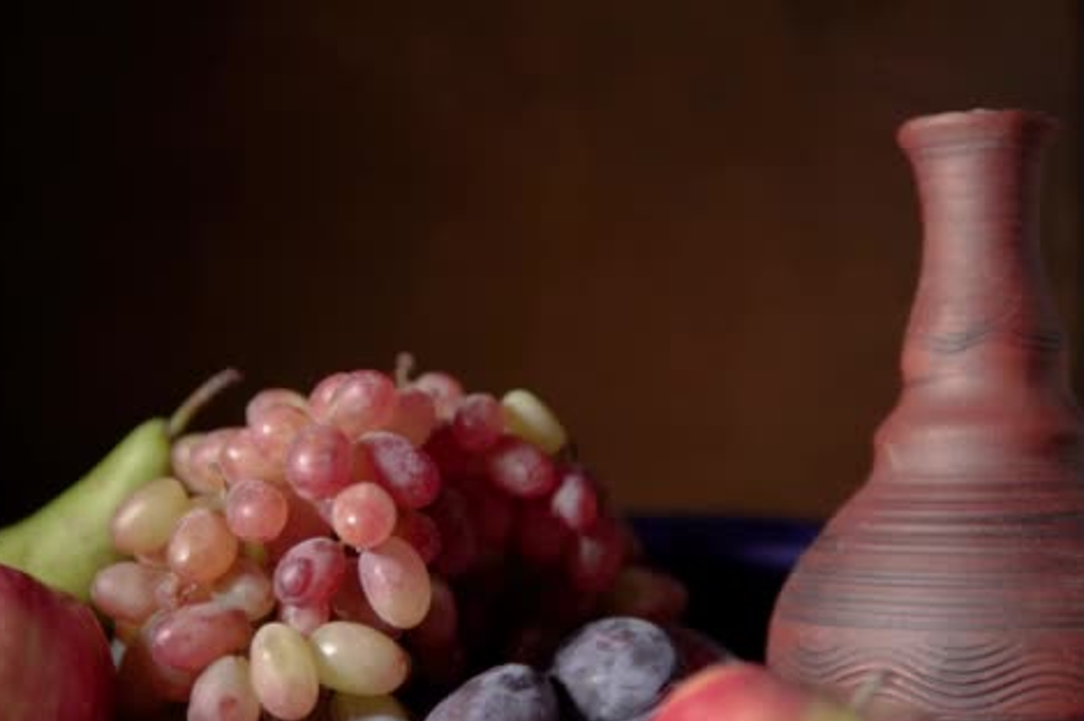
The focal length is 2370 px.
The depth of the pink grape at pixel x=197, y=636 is 56.9 centimetres.
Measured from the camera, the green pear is 66.6 centimetres away.
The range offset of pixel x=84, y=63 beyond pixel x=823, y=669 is 35.1 centimetres.
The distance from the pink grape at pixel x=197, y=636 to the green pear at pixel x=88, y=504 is 10.9 centimetres.
